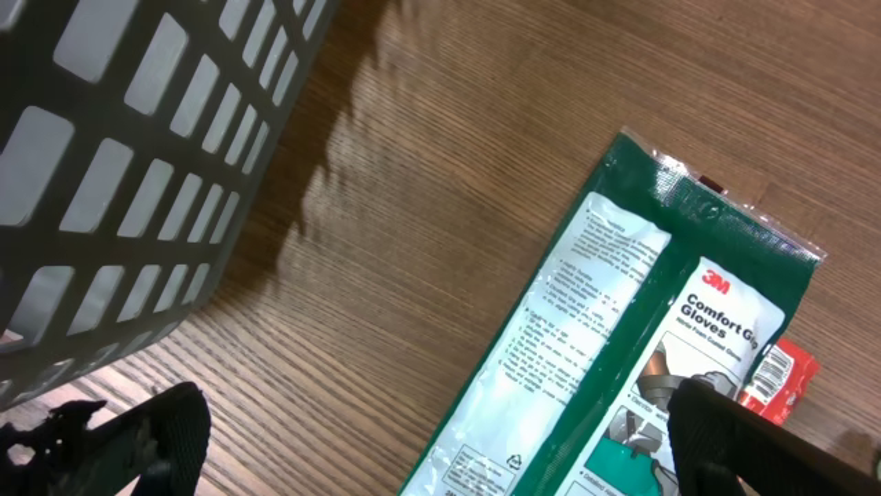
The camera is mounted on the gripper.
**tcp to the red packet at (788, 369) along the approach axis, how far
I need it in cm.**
Roughly 12.6 centimeters.

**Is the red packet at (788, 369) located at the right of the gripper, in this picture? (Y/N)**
Y

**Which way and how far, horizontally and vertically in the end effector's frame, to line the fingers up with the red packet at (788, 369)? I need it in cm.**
19.7 centimeters right; 10.0 centimeters down.

